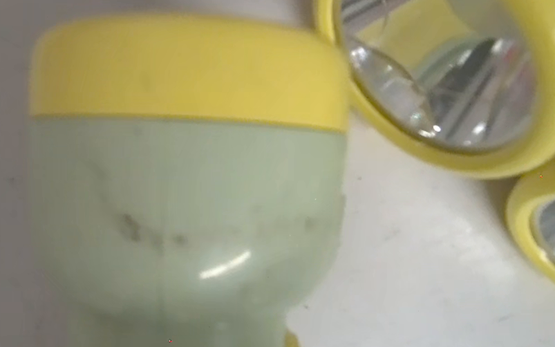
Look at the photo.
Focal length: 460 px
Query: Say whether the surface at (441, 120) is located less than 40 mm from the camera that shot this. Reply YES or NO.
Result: NO
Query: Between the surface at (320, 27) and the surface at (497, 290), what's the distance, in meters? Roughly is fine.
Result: 0.07 m
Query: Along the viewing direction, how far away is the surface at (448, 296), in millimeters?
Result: 111 mm
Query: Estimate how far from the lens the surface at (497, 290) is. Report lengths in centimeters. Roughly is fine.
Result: 12 cm
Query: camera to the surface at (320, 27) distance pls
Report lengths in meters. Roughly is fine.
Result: 0.09 m
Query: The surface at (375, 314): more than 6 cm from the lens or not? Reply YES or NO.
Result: YES
